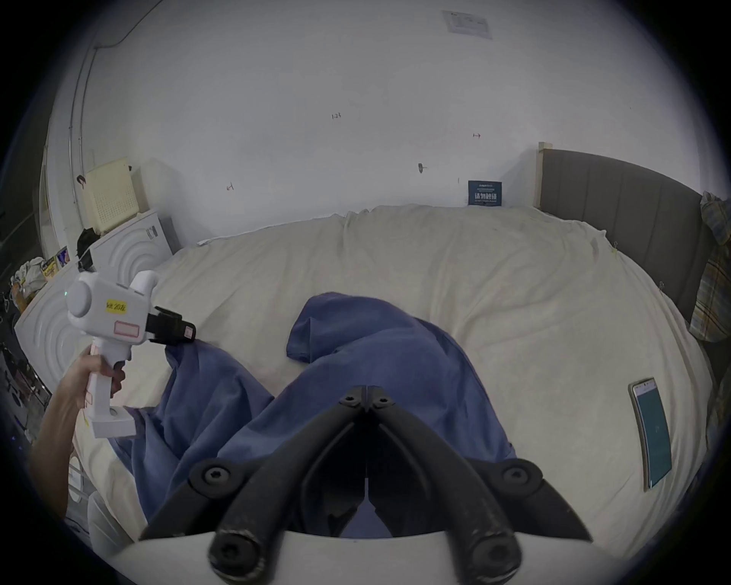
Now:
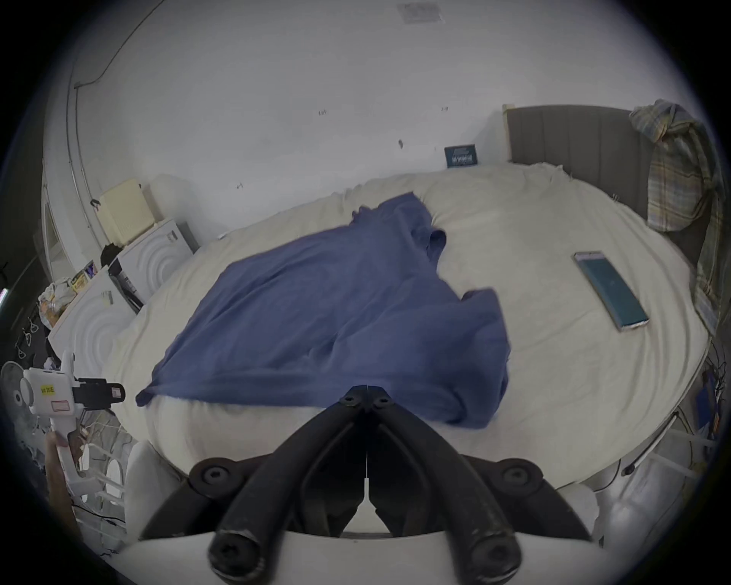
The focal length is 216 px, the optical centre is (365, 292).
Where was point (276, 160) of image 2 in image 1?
[274, 165]
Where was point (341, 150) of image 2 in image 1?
[350, 165]
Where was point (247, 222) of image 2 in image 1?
[233, 230]
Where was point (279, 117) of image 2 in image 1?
[286, 114]
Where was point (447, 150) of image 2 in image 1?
[471, 183]
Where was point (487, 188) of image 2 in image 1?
[528, 250]
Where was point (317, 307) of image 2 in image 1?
hidden
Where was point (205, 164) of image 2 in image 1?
[197, 157]
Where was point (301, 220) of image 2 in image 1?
[288, 248]
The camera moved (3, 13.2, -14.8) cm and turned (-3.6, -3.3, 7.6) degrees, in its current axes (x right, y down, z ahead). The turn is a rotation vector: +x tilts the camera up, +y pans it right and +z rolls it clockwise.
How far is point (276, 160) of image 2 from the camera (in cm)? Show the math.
In image 1: (274, 165)
Lens distortion: too large to triangulate
Depth by eye: about 100.9 cm
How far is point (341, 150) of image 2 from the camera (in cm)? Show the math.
In image 1: (350, 165)
Lens distortion: too large to triangulate
Depth by eye: about 97.4 cm
